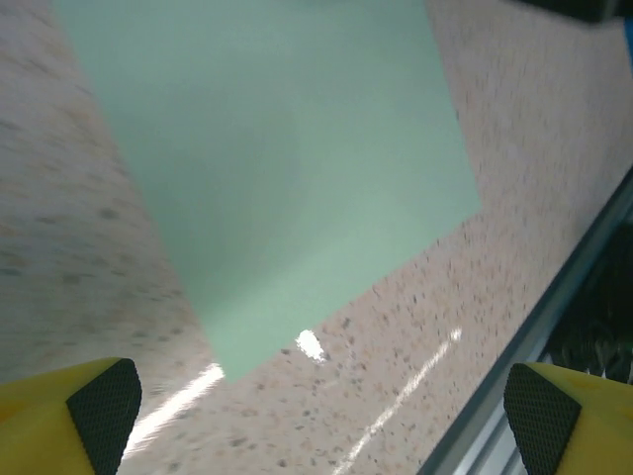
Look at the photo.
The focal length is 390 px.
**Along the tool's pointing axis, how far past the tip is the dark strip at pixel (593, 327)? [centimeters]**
18.1 cm.

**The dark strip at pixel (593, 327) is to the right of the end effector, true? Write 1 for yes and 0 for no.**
1

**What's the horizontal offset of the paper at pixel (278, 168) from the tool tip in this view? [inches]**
For the paper at pixel (278, 168): 0.7 in left.

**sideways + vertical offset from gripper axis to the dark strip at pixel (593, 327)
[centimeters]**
The gripper should go 22.2 cm right and 13.4 cm down.

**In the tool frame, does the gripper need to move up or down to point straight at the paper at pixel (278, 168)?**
For pointing at the paper at pixel (278, 168), the required vertical shift in the gripper frame is up.

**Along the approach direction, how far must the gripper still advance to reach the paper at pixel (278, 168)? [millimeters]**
The paper at pixel (278, 168) is 91 mm ahead.

